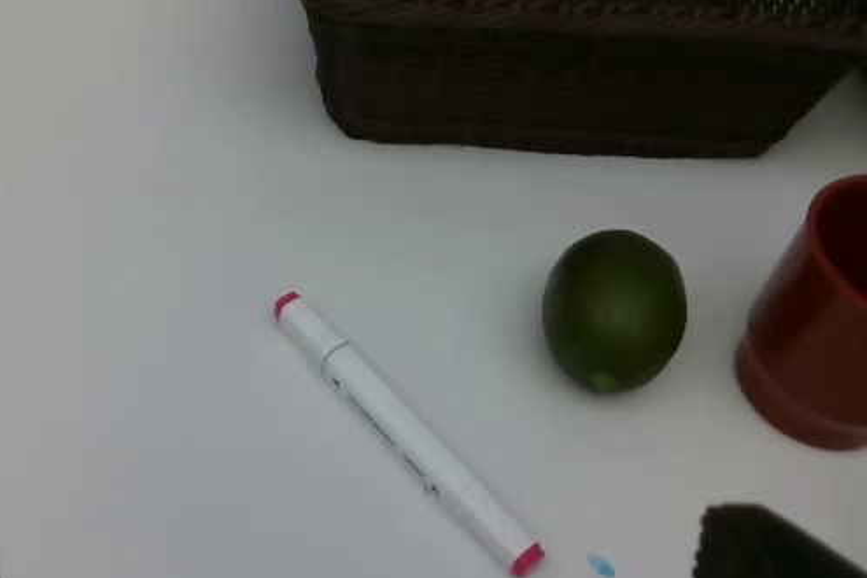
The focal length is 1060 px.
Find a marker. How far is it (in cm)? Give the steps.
Location: (449, 480)
Edges: (279, 300), (532, 568)
Size in the image = sqrt((532 - 279)^2 + (568 - 300)^2) = 369 px
True size ≈ 15.8 cm
Depth = focal length * true size / size in the image = 1060 * 15.8 / 369 = 45.4 cm
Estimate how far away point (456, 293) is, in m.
0.511
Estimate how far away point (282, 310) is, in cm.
48.0
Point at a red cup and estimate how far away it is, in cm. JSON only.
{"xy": [803, 349], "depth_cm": 42.6}
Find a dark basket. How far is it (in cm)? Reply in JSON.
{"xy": [589, 7], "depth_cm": 46.6}
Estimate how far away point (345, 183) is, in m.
0.549
